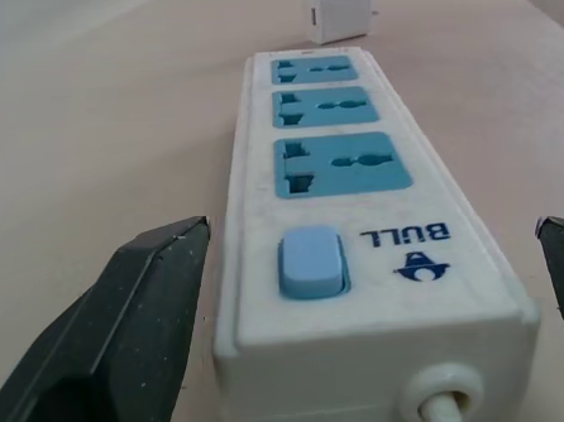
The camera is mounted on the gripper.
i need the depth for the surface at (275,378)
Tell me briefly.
Roughly 8.8 cm.

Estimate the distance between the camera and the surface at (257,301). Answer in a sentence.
The camera is 9.1 cm from the surface at (257,301).

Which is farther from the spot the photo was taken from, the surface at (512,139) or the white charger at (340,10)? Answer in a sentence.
The white charger at (340,10), it's more distant.

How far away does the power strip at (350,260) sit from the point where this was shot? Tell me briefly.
About 9.9 cm from the camera.

